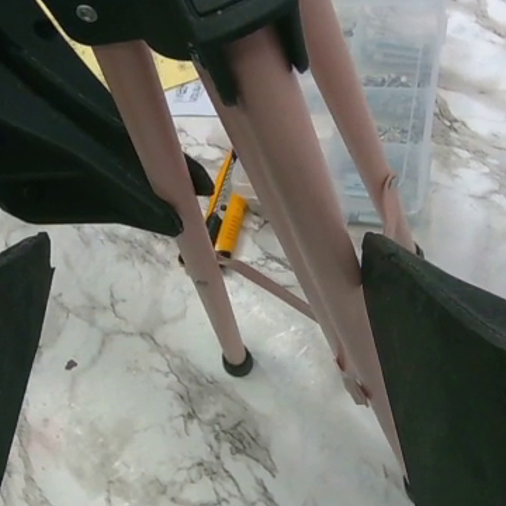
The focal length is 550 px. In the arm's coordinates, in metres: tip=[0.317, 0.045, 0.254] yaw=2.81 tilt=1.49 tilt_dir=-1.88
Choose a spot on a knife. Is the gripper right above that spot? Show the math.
Knife: pixel (228, 221)
Spot straight below the gripper: (326, 423)
Offset right in the picture ≈ -0.057 m
Offset up in the picture ≈ 0.143 m
Picture right, in the arm's axes = (cos(yaw), sin(yaw)) = (cos(2.81), sin(2.81)) = (-0.946, 0.326)
Picture up, in the arm's axes = (-sin(yaw), cos(yaw)) = (-0.326, -0.946)
Move = offset right * picture right + offset up * picture up = -0.057 * (-0.946, 0.326) + 0.143 * (-0.326, -0.946) = (0.007, -0.154) m
Goal = tip + move = (0.317, 0.045) + (0.007, -0.154) = (0.324, -0.109) m
Length of the move = sqrt(0.007^2 + (-0.154)^2) = 0.154 m
Lined up (within 0.02 m)? 0.154 >= 0.02, so no
